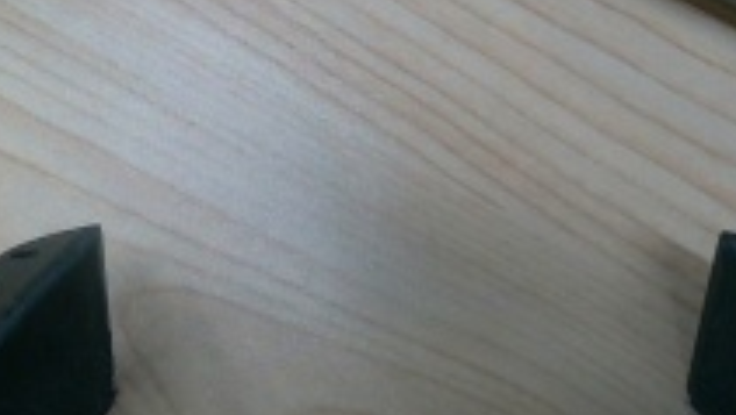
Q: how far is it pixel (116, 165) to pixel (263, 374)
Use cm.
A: 4.1 centimeters
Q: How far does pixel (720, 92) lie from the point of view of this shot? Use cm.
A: 12.9 centimeters
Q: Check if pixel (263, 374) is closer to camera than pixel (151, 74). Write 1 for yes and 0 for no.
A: 1
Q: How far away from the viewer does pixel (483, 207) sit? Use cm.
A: 11.6 centimeters
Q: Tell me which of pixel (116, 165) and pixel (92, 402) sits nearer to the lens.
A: pixel (92, 402)
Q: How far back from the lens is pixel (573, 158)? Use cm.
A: 12.1 centimeters
